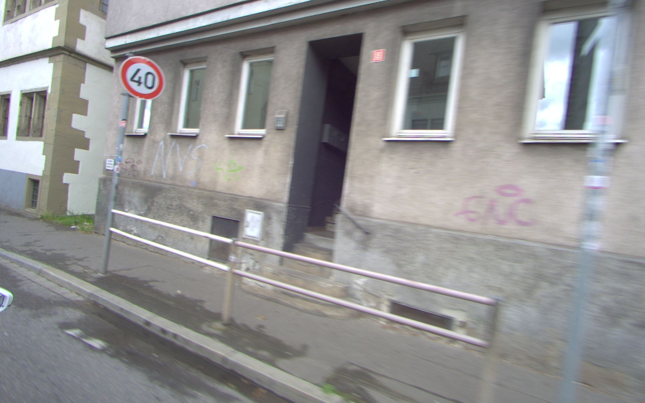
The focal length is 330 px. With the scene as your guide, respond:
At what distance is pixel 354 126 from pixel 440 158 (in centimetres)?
127

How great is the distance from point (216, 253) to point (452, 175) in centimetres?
407

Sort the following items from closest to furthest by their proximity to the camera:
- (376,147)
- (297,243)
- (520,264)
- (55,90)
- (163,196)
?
(520,264)
(376,147)
(297,243)
(163,196)
(55,90)

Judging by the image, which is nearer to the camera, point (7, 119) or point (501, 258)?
point (501, 258)

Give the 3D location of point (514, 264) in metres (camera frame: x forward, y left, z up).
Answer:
(3.54, -2.03, -0.56)

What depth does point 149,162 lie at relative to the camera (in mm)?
6993

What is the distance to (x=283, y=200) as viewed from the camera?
5171 millimetres

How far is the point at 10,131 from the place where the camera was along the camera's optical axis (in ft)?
35.4

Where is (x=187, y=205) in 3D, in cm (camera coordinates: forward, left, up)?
(618, 255, 9)

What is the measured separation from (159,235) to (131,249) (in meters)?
0.83

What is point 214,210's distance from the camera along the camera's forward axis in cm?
582

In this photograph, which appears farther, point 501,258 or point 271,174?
point 271,174

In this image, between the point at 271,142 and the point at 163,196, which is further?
the point at 163,196

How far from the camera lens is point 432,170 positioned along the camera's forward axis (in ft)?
13.2

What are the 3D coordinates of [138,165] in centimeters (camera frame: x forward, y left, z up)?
(720, 402, 95)

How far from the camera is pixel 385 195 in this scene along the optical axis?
4.31m

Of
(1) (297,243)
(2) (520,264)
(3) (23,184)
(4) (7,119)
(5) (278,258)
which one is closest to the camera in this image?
(2) (520,264)

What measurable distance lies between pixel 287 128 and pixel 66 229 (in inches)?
269

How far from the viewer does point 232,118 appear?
19.4 feet

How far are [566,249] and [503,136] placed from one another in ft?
4.22

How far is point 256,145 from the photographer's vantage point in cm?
551

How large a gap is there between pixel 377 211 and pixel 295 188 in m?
1.51

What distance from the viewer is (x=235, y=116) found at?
5956 millimetres
